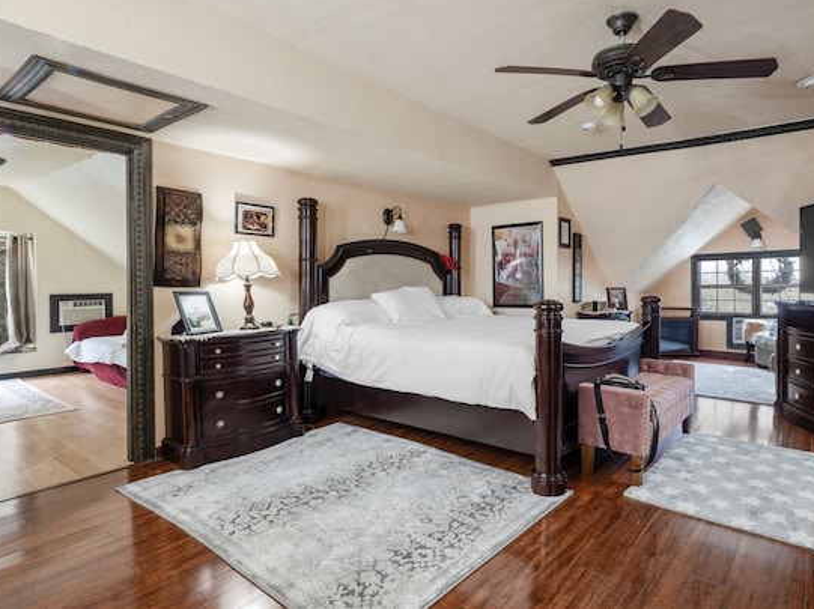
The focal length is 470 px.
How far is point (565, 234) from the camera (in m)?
5.65
